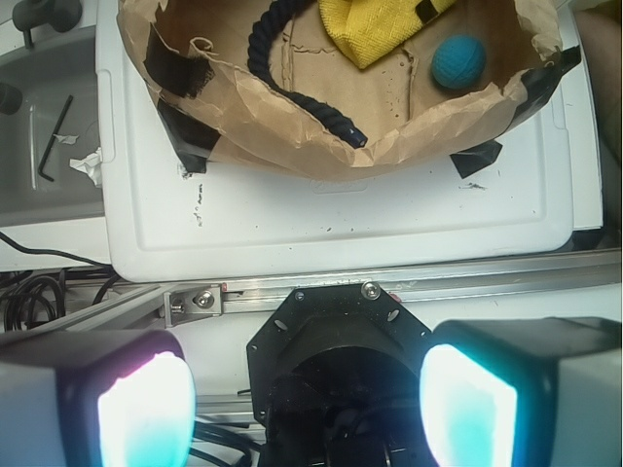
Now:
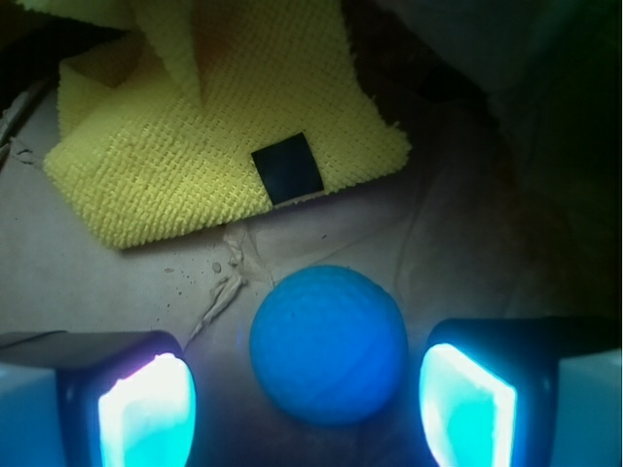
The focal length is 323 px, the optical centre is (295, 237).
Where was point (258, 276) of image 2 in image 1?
[420, 59]
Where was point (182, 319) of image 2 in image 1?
[399, 85]
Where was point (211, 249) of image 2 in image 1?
[402, 58]
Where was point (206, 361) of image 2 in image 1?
[413, 96]
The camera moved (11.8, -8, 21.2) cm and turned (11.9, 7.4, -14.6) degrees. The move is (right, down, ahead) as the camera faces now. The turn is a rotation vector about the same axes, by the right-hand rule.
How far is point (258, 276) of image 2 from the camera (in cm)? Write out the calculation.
Same point in image 1: (420, 59)
Lens distortion: too large to triangulate
Depth ≈ 10.8 cm
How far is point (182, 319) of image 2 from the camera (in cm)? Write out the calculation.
Same point in image 1: (399, 85)
Lens distortion: small
With the camera's turn undone = (399, 85) rotated by (-11.9, -7.4, 14.6) degrees = (373, 186)
Parallax in x = 373 - 182 = 191 px
Pixels from centre = 373 - 295 = 78 px
Depth = (focal length · move right - pixels from centre · move ahead) / parallax = (323 · 11.8 - 78 · 21.2) / 191 = (3811.4 - 1653.6) / 191 = 2157.8 / 191 = 11.3 cm
